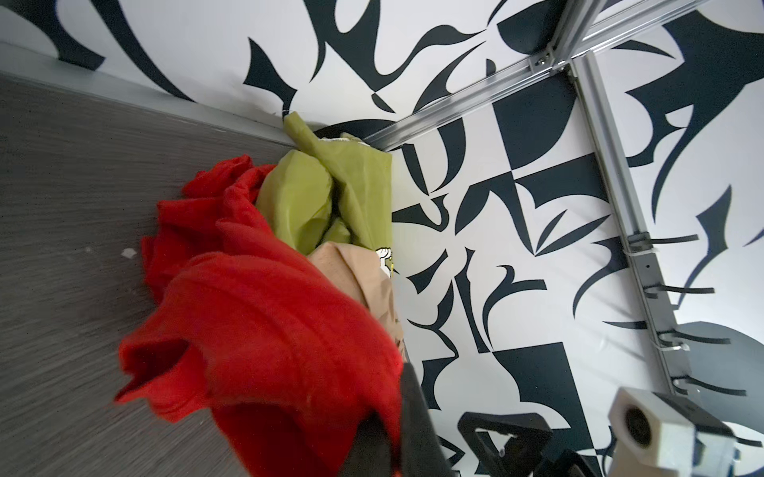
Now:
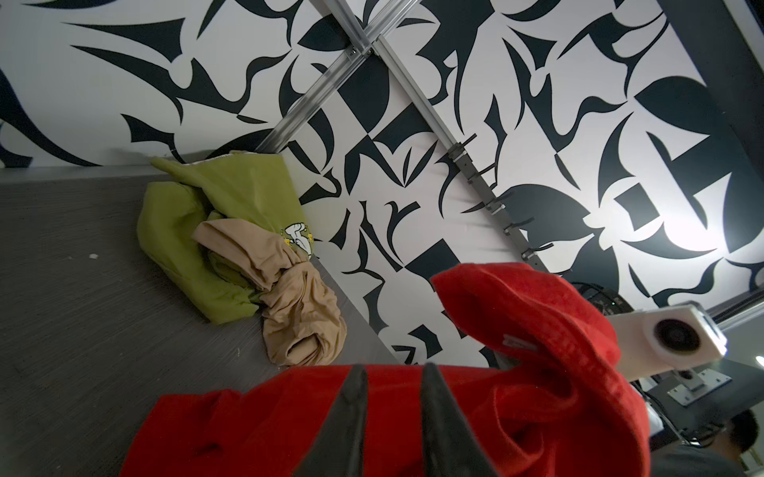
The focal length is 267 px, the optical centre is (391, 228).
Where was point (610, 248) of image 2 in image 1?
out of view
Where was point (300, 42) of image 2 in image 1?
[500, 24]
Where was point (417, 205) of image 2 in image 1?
[542, 285]
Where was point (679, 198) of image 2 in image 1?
out of view
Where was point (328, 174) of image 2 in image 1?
[439, 200]
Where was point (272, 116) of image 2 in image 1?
[404, 108]
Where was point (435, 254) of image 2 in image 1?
[541, 356]
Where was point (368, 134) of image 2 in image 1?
[512, 171]
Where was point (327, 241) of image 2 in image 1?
[405, 276]
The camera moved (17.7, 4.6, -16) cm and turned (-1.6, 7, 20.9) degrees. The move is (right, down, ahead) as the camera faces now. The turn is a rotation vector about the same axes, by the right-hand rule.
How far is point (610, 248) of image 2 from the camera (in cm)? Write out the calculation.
Same point in image 1: out of view, so can't triangulate
Depth ≈ 66.3 cm
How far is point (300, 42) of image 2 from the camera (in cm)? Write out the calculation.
Same point in image 1: (500, 24)
Lens distortion: small, but non-square pixels can throw off triangulation
Depth ≈ 51.6 cm
